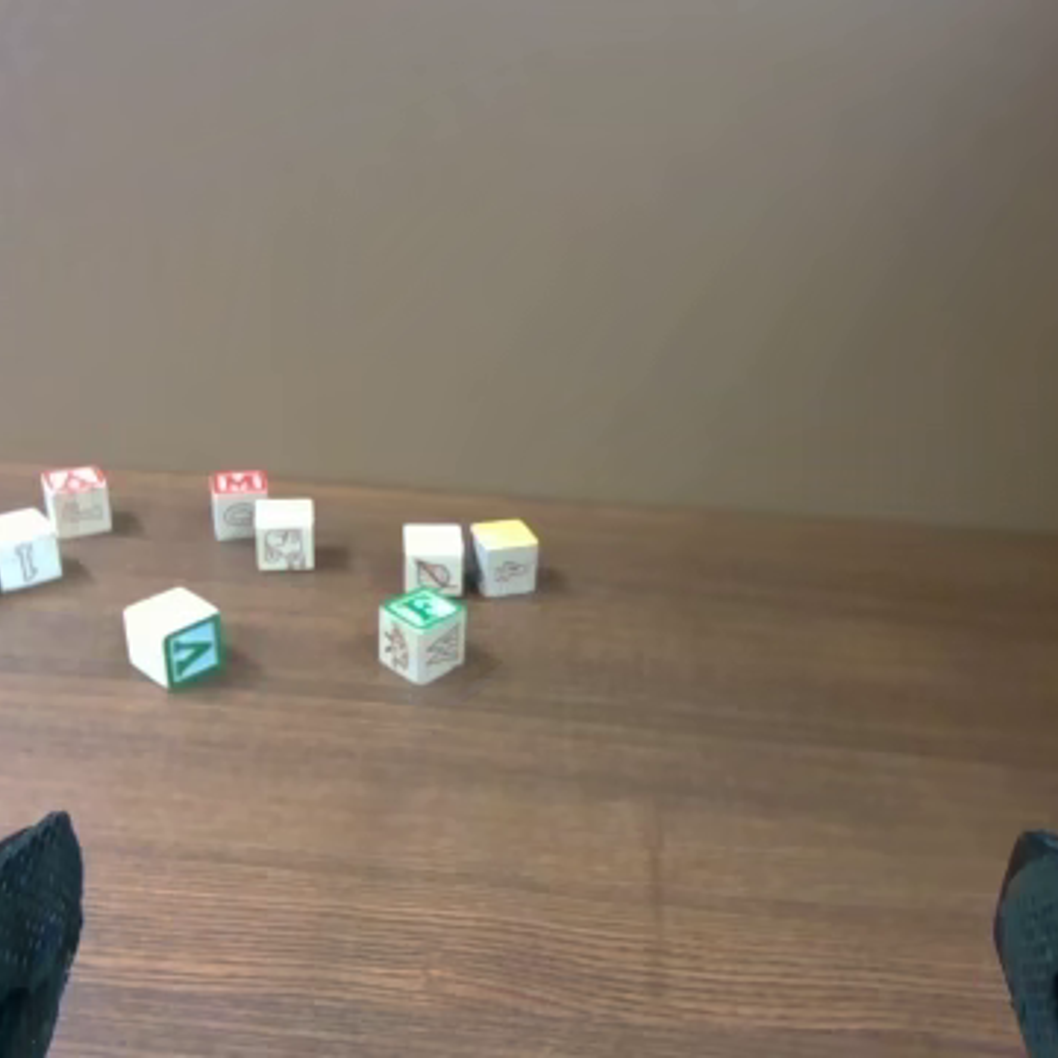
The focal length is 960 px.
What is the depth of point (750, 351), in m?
0.594
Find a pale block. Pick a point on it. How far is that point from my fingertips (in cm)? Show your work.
Where the fingertips would meet: pixel (538, 876), depth ≈ 9.5 cm
Pale block: pixel (24, 542), depth ≈ 47.5 cm
Forward = object depth − fingertip depth = 47.5 − 9.5 = 38.0 cm
Right of the fingertips ≈ -25.8 cm
Down from the fingertips ≈ -2.7 cm
Total distance = √(forward² + right² + down²) = √(38.0² + (-25.8)² + (-2.7)²) = 46.0 cm
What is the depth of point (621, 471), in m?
0.632
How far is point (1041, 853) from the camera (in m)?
0.089
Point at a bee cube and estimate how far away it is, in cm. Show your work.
Pixel: (421, 618)
Edge pixels: (423, 589), (423, 683)
Size in the image = 683 − 589 = 94 px
Physical size ≈ 4.3 cm
Distance from the camera = focal length × physical size ÷ size in the image = 960 × 4.3 ÷ 94 = 43.9 cm
